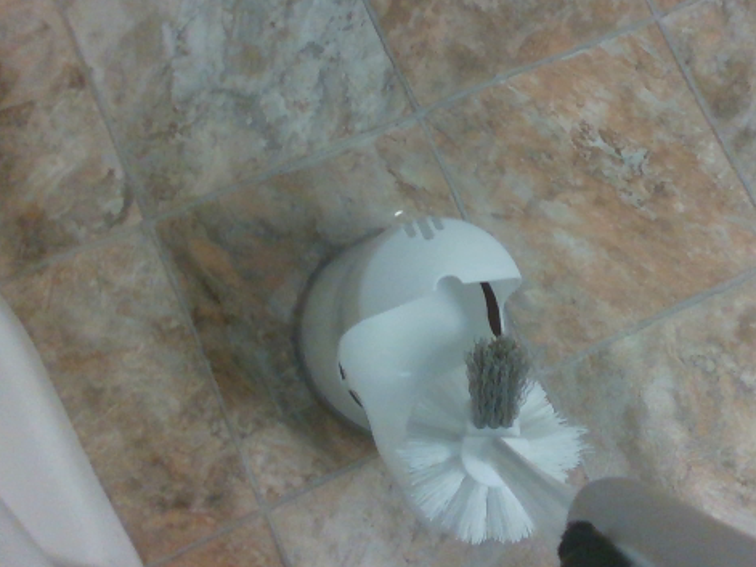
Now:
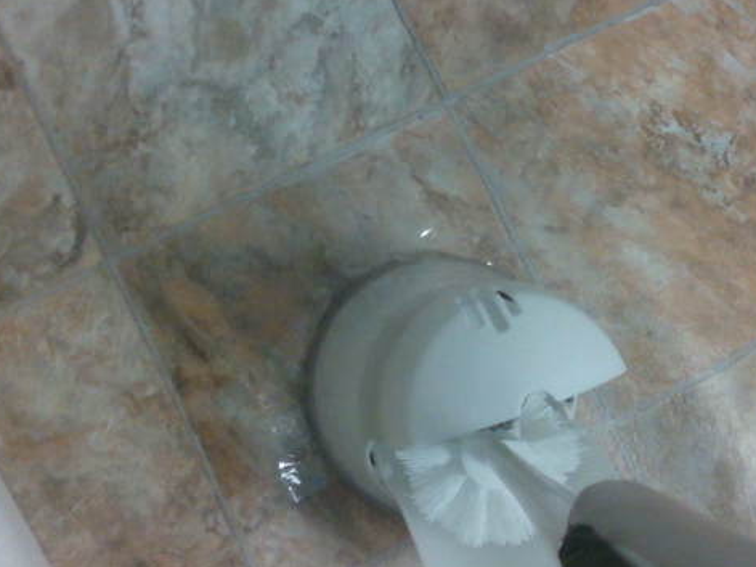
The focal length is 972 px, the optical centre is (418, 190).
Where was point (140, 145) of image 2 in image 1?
[177, 135]
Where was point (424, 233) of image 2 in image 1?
[396, 214]
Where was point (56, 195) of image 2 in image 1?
[111, 169]
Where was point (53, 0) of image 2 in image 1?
[118, 24]
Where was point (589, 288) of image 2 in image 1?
[526, 263]
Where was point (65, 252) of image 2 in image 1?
[114, 214]
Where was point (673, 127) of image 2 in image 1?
[598, 142]
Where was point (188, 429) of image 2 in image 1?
[201, 355]
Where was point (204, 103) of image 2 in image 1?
[228, 106]
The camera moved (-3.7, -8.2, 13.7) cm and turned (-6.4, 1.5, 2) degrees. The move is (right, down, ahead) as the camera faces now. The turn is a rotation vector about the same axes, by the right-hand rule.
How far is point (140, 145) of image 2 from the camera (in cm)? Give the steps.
Match in image 1: (177, 135)
Lens distortion: small
Without the rotation = (177, 135) rotated by (6.4, -1.5, -2) degrees = (143, 33)
Parallax in y = 33 - 145 = -112 px
Pixels from centre = 33 - 190 = -157 px
Depth = (focal length * move down - pixels from centre * move ahead) / parallax = (972 * (-8.2) - (-157) * 13.7) / (-112) = (-7970.4 - (-2150.9)) / (-112) = -5819.5 / (-112) = 52.0 cm
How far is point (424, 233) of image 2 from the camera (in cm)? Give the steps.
Match in image 1: (396, 214)
Lens distortion: small
Without the rotation = (396, 214) rotated by (6.4, -1.5, -2) degrees = (369, 106)
Parallax in y = 106 - 233 = -127 px
Pixels from centre = 106 - 190 = -84 px
Depth = (focal length * move down - pixels from centre * move ahead) / parallax = (972 * (-8.2) - (-84) * 13.7) / (-127) = (-7970.4 - (-1150.8)) / (-127) = -6819.6 / (-127) = 53.7 cm
